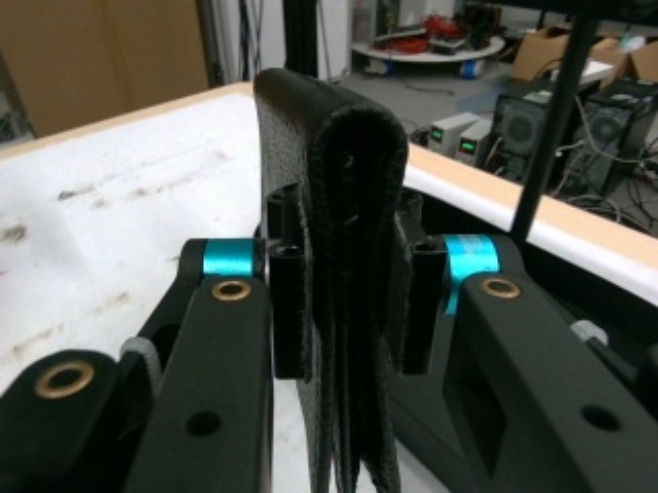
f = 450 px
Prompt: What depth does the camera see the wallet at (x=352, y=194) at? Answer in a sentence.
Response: In camera coordinates, the wallet at (x=352, y=194) has a depth of 3.5 in.

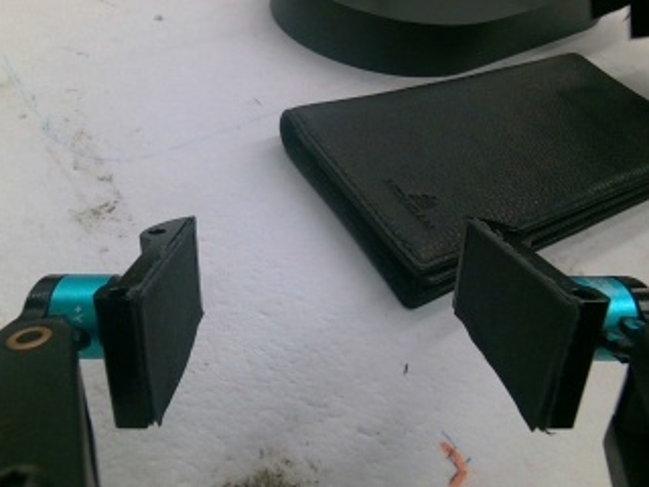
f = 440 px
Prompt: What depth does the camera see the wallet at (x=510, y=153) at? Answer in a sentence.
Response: In camera coordinates, the wallet at (x=510, y=153) has a depth of 7.4 in.

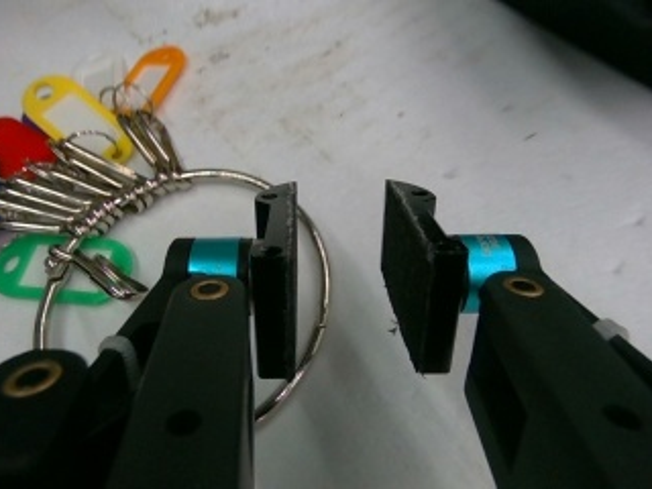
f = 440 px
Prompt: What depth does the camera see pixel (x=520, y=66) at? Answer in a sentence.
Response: In camera coordinates, pixel (x=520, y=66) has a depth of 6.8 in.

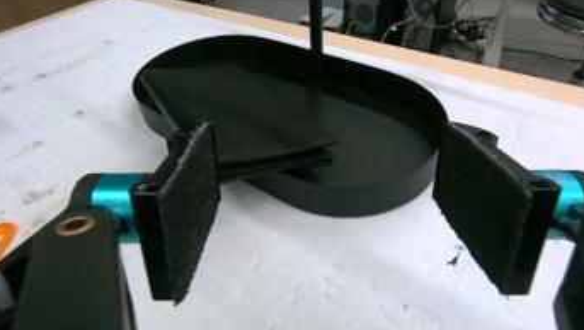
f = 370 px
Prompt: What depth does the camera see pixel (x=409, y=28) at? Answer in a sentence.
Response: In camera coordinates, pixel (x=409, y=28) has a depth of 64.1 in.

